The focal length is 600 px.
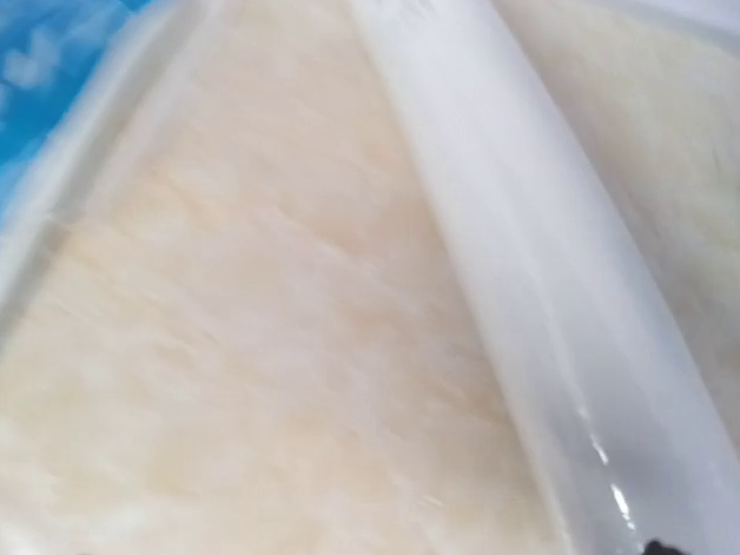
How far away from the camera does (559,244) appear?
261mm

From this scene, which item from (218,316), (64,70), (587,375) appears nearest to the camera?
(587,375)

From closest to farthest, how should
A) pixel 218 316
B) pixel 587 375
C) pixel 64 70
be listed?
pixel 587 375 → pixel 218 316 → pixel 64 70

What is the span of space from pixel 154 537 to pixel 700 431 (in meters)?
0.217

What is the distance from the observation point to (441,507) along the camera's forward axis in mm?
217

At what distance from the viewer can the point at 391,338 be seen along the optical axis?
24.8 centimetres

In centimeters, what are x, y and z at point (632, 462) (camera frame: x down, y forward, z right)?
(6.8, 20.4, 9.6)

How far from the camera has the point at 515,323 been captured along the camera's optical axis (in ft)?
0.809

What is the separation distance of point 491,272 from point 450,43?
145mm

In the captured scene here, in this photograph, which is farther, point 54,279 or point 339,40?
point 339,40

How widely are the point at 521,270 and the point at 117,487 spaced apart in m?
0.194

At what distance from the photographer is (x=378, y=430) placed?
0.761ft

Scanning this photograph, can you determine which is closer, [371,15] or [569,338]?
[569,338]

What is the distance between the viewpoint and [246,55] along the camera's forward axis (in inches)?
13.04

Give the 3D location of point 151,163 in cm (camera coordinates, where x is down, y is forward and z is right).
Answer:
(-6.0, 30.2, -11.5)

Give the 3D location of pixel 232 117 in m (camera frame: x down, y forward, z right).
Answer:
(-0.085, 0.310, -0.073)

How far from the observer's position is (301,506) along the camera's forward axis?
221 mm

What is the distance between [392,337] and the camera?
0.816ft

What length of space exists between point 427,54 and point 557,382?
0.193 m

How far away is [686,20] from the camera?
32.5cm

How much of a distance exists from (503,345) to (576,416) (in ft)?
0.140

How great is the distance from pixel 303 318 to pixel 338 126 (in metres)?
0.105

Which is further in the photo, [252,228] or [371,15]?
[371,15]
